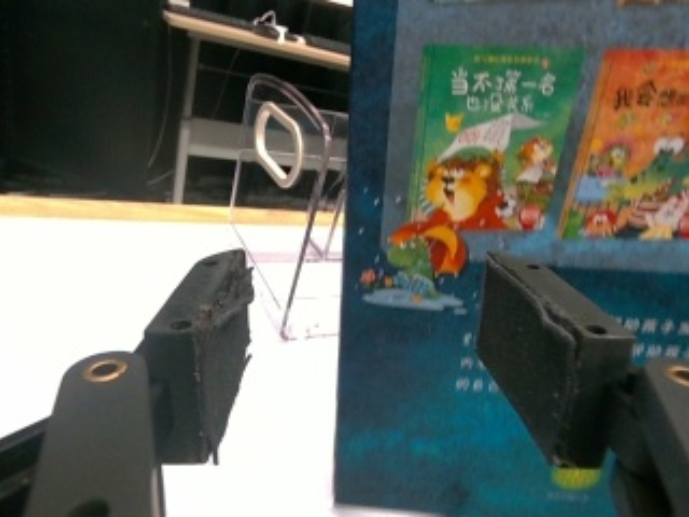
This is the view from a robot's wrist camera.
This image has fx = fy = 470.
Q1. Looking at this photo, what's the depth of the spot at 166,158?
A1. 74.6 inches

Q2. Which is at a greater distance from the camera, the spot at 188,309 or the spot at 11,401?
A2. the spot at 11,401

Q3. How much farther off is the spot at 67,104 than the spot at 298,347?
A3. 48.5 inches

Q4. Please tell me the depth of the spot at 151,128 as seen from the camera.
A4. 59.5 inches

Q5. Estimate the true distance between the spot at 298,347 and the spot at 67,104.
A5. 64.6 inches

